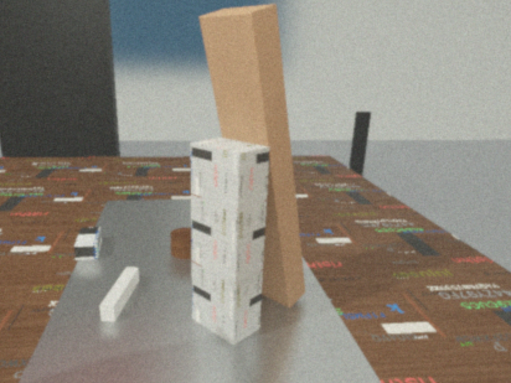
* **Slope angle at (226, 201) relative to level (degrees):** 90
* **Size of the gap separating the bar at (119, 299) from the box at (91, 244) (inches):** 2.4
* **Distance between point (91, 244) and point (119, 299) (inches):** 4.6
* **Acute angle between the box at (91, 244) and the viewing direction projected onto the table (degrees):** 15
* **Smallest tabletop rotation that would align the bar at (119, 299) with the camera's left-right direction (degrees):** 88
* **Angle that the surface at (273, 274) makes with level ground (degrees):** 74
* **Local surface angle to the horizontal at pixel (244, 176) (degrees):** 90
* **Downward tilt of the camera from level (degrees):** 17
